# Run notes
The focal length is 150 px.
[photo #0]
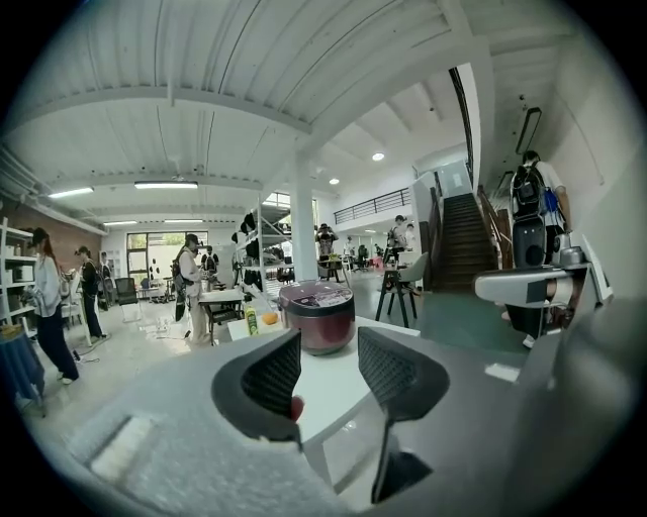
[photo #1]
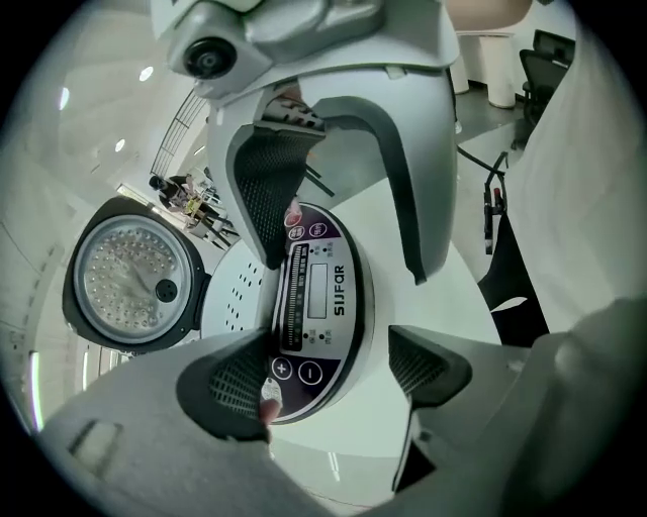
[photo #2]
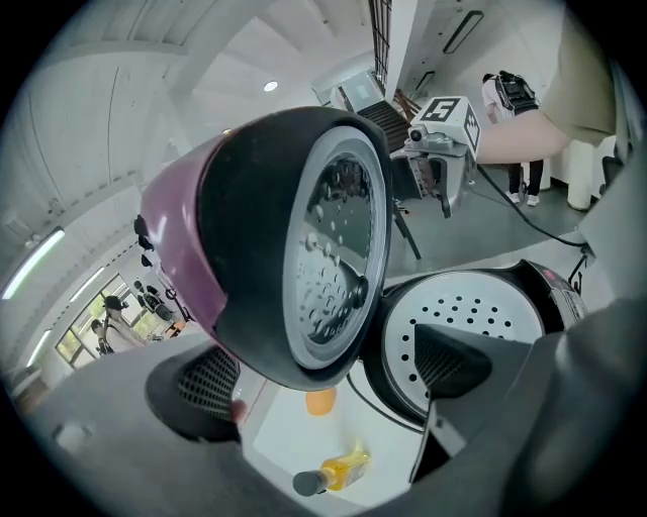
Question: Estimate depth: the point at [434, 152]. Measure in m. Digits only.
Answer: 0.15

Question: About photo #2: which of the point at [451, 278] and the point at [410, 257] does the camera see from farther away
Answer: point at [410, 257]

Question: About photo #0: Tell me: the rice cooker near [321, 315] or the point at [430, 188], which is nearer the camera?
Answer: rice cooker near [321, 315]

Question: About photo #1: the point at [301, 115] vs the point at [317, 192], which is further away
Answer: point at [317, 192]

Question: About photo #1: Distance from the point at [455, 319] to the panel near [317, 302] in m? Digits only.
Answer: 0.24

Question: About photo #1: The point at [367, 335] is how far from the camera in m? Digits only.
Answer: 0.09

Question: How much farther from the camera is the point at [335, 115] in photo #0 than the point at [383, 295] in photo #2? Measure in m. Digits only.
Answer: 1.12

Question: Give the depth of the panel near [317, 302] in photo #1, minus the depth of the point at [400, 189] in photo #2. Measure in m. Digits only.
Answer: -0.13

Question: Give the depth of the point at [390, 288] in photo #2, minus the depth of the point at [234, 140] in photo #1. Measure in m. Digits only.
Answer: 0.22

